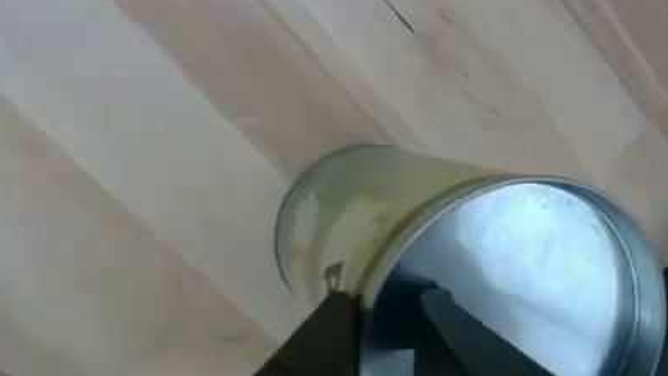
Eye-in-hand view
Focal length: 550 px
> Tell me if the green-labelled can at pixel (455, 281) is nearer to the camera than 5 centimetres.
Nope
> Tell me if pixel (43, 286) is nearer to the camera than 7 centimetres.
Nope
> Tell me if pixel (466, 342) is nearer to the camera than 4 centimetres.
Nope
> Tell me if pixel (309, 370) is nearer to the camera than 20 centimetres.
Yep
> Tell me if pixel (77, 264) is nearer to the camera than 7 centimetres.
Nope
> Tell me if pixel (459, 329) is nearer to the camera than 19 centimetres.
Yep
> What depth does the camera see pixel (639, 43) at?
~21.0 centimetres
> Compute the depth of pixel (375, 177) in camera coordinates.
~14.2 centimetres
